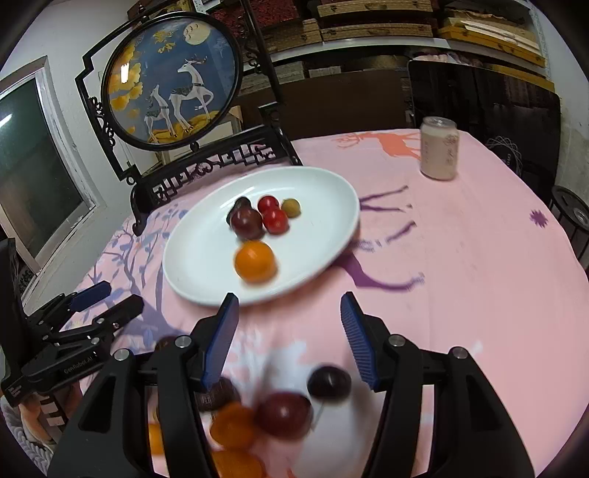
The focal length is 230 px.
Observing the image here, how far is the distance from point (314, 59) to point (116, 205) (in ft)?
4.504

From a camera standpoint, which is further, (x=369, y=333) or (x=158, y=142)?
(x=158, y=142)

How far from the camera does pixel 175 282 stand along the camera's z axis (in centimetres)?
22.6

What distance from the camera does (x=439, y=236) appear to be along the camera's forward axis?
0.697 feet

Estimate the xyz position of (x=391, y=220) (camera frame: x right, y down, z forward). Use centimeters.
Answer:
(12.0, -2.4, 25.2)

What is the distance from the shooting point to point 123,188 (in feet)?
3.578

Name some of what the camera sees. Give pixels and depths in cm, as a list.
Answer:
- small yellow-green fruit [292, 207]: 28.7 cm

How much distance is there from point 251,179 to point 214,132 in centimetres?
97.4

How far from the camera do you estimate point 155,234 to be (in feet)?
1.279

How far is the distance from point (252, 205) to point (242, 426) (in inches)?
11.70

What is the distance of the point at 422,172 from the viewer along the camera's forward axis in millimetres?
314

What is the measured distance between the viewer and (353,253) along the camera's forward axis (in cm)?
23.2

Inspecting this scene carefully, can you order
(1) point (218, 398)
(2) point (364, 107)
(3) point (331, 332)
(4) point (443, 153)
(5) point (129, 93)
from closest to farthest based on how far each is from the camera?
(1) point (218, 398) < (3) point (331, 332) < (4) point (443, 153) < (5) point (129, 93) < (2) point (364, 107)

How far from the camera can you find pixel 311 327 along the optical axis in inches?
7.28

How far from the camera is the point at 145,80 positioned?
0.961 feet

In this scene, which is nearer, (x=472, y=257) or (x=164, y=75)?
(x=472, y=257)

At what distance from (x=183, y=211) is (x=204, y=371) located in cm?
40.5

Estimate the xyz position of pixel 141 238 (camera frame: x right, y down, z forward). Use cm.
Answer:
(-31.7, -0.4, 40.3)
